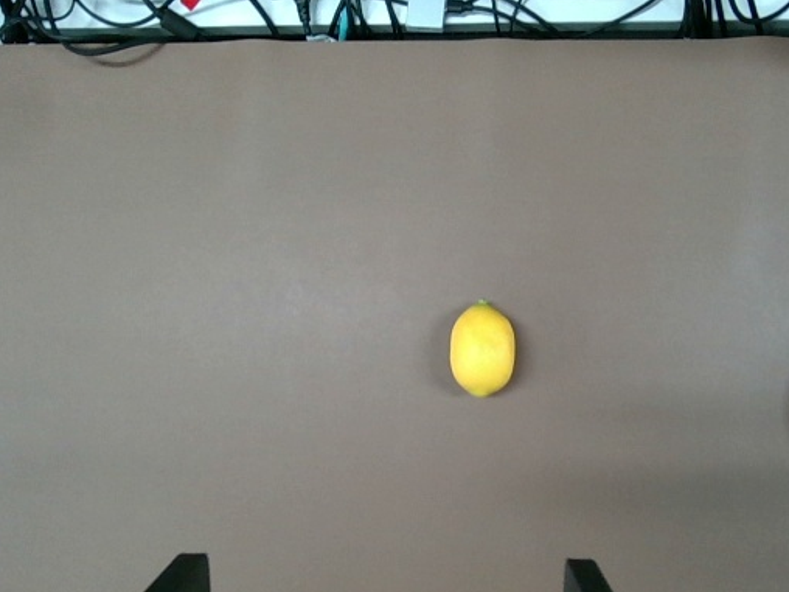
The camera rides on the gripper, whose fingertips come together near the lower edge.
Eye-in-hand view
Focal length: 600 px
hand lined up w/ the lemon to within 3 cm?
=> No
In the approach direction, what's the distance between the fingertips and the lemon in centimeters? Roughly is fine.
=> 40 cm
